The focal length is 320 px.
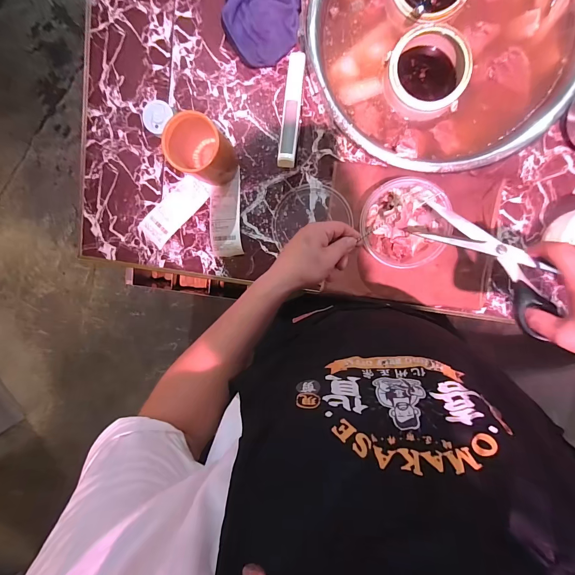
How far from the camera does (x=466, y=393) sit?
259 mm

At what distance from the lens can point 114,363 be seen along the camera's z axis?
164.2cm

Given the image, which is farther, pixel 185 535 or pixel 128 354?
pixel 128 354

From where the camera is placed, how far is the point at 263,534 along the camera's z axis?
17.1 cm

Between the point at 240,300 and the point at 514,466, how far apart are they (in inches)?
12.04

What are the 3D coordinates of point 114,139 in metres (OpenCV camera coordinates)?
(-0.310, -0.266, 0.569)

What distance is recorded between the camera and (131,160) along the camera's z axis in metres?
0.572

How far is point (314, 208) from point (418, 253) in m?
0.190

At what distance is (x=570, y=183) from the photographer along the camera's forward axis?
51.2 cm

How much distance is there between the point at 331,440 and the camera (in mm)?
222

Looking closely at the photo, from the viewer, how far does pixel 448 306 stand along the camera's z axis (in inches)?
22.01

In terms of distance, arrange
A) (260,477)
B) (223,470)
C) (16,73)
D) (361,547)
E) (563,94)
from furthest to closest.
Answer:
1. (16,73)
2. (563,94)
3. (223,470)
4. (260,477)
5. (361,547)

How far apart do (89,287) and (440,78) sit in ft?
5.063

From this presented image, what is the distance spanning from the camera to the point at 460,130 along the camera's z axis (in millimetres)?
534

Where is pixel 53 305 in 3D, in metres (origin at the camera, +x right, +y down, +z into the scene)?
(-1.092, 0.086, 1.476)

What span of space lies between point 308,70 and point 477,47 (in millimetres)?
275

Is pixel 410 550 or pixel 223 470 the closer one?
pixel 410 550

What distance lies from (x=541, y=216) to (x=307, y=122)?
0.419m

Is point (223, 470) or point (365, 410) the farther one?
point (365, 410)

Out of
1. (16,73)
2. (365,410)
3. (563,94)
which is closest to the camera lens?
(365,410)

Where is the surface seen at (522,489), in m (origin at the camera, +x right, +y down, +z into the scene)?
(0.145, 0.125, 0.196)

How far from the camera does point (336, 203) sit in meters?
0.543

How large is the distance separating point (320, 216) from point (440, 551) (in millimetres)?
468
